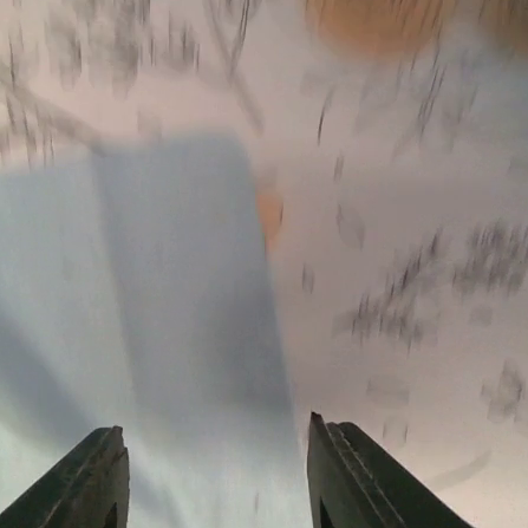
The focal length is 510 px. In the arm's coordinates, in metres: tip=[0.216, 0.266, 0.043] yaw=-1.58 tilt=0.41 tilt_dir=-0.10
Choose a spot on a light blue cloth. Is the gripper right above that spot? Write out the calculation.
Light blue cloth: pixel (13, 341)
Where the gripper would land: (226, 397)
Error right in the image: about -0.056 m
Error up in the image: about 0.015 m
Image right, in the arm's axes = (cos(yaw), sin(yaw)) = (cos(-1.58), sin(-1.58)) = (-0.009, -1.000)
Image up, in the arm's axes = (-sin(yaw), cos(yaw)) = (1.000, -0.009)
Move = error right * image right + error up * image up = -0.056 * (-0.009, -1.000) + 0.015 * (1.000, -0.009) = (0.016, 0.056) m
New position = tip + move = (0.216, 0.266) + (0.016, 0.056) = (0.232, 0.322) m
Length of the move = sqrt(0.016^2 + 0.056^2) = 0.058 m
Lined up (within 0.02 m)? 0.058 >= 0.02, so no
